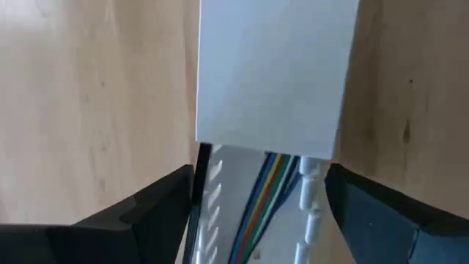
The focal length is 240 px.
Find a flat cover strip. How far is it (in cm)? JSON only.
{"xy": [271, 73], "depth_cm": 7.9}
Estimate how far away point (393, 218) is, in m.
0.065
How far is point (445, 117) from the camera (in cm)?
11.4
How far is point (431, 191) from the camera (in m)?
0.123
